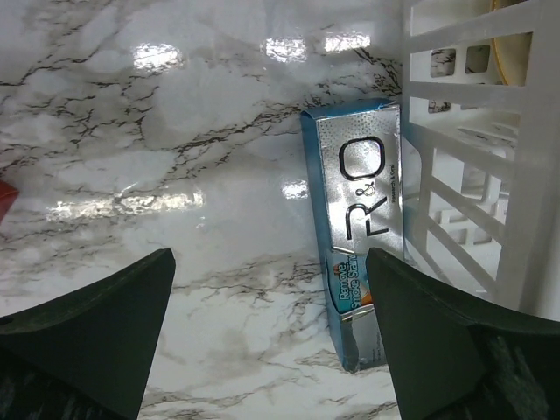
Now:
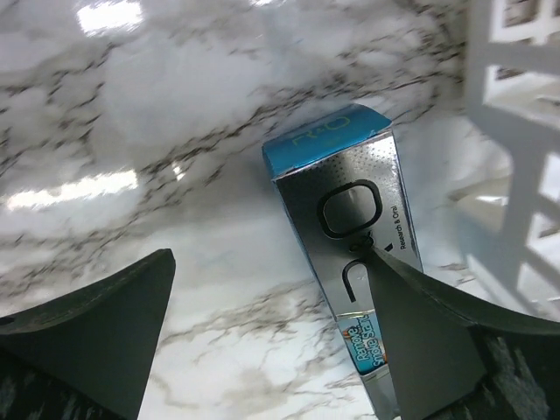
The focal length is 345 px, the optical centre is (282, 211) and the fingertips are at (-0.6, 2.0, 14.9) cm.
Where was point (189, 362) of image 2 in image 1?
[184, 316]
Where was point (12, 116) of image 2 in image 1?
[96, 101]
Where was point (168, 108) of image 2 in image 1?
[198, 107]
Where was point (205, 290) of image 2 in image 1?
[204, 251]
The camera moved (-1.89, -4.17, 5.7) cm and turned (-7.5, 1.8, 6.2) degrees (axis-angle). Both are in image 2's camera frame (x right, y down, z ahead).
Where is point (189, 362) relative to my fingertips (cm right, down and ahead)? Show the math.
Same point in image 1: (184, 316)
Lens distortion: small
With the camera's turn undone = (184, 316) rotated by (7.5, -1.8, -6.2) degrees = (185, 279)
Shift in y = 279 - 362 = -83 px
Pixels from centre = 279 - 211 = 68 px
Depth = (focal length * move down - pixels from centre * move ahead) / shift = (345 * (-4.17) - 68 * 5.7) / (-83) = (-1438.65 - 387.6) / (-83) = -1826.25 / (-83) = 22.0 cm
Right of the camera = (x - centre x) * depth / focal length = (189 - 282) * 22.0 / 345 = -5.9 cm
Down from the camera = (y - centre y) * depth / focal length = (362 - 211) * 22.0 / 345 = 9.6 cm
Offset = (right, down, depth) - fingertips = (-5.9, 9.6, 22.0) - (-0.6, 2.0, 14.9) = (-5.3, 7.6, 7.1) cm
Between the fingers? no
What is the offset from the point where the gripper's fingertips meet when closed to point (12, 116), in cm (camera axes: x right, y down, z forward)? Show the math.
Same point in image 1: (96, 101)
Lens distortion: small
With the camera's turn undone = (96, 101) rotated by (7.5, -1.8, -6.2) degrees = (58, 70)
Shift in x = 58 - 12 = 46 px
Pixels from centre = 58 - 282 = -224 px
Depth = (focal length * move right - pixels from centre * move ahead) / shift = (345 * (-1.89) - (-224) * 5.7) / 46 = (-652.05 - (-1276.8)) / 46 = 624.75 / 46 = 13.6 cm
Right of the camera ≈ -10.8 cm
Down from the camera ≈ -3.8 cm
Offset = (right, down, depth) - fingertips = (-10.8, -3.8, 13.6) - (-0.6, 2.0, 14.9) = (-10.2, -5.8, -1.3) cm
Between the fingers? no
